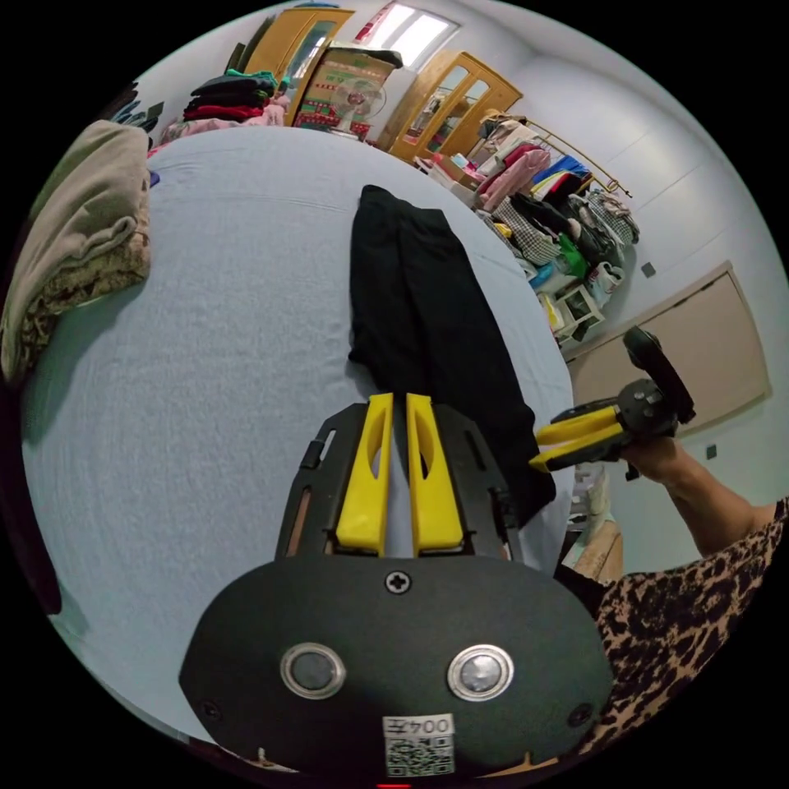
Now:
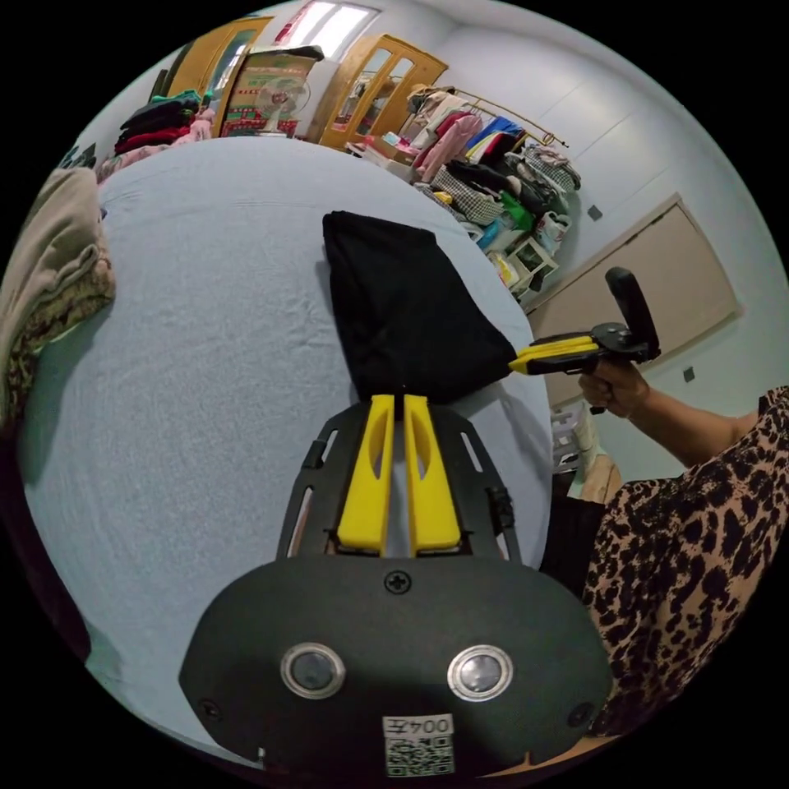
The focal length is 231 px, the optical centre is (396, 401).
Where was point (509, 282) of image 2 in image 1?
[554, 327]
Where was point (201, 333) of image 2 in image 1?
[231, 343]
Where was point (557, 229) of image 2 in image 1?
[610, 281]
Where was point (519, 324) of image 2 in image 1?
[561, 383]
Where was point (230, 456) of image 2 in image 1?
[239, 487]
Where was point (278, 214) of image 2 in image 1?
[337, 221]
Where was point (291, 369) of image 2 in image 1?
[321, 405]
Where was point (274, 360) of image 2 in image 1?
[305, 391]
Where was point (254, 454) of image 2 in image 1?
[265, 490]
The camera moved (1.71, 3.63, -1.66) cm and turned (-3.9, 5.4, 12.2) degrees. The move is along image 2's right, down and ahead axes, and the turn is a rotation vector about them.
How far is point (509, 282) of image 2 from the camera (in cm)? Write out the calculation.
Match in image 1: (554, 327)
Lens distortion: too large to triangulate
Depth by eye ≈ 148.6 cm
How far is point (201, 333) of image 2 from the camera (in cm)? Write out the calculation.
Match in image 1: (231, 343)
Lens distortion: too large to triangulate
Depth by eye ≈ 16.7 cm
